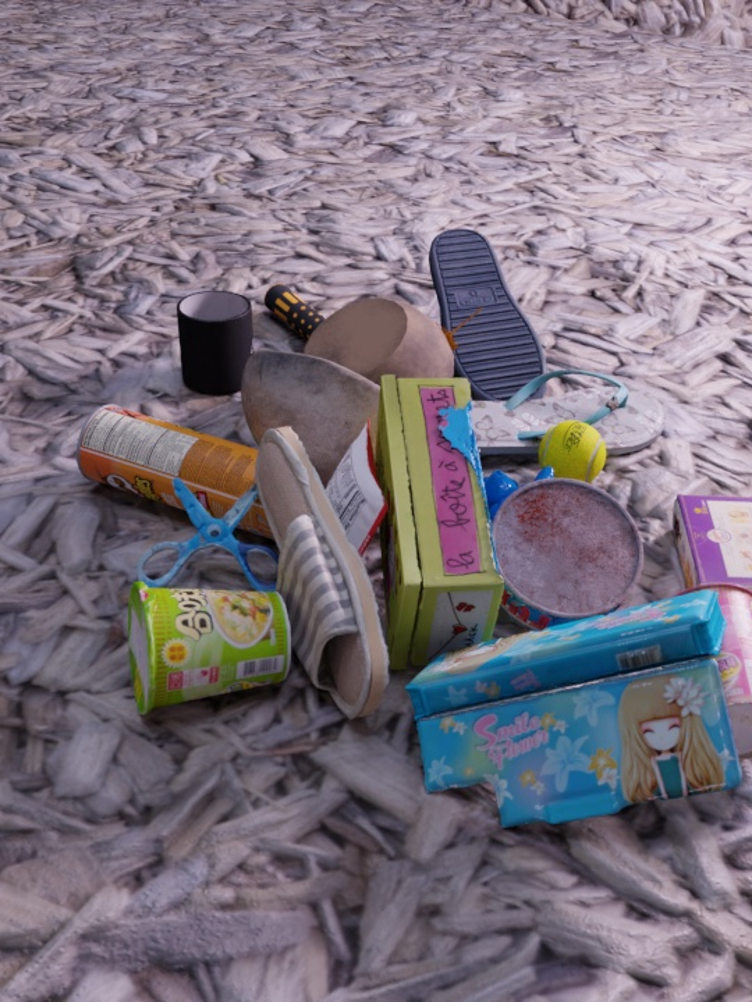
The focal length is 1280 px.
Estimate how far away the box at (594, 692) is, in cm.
90.5
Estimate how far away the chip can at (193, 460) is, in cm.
116.9
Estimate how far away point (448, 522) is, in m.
1.00
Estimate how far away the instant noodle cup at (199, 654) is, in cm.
96.5
